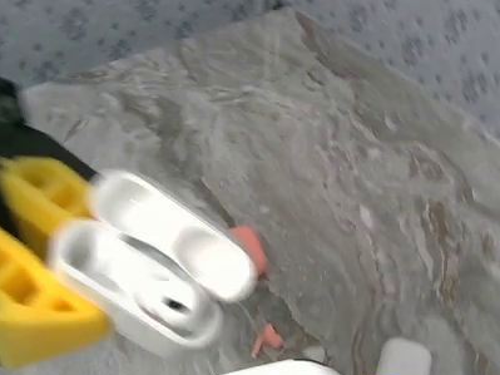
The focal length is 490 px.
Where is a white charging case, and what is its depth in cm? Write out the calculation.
Location: (145, 251)
Edge pixels: (85, 220), (222, 319)
Apparent size = √((222 − 85)² + (319 − 220)²) = 169 px
Real size ≈ 5.7 cm
Depth = focal length × real size / apparent size = 490 × 5.7 / 169 = 16.5 cm
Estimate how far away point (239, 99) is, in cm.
67.1
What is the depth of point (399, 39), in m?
0.753
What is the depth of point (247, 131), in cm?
63.0
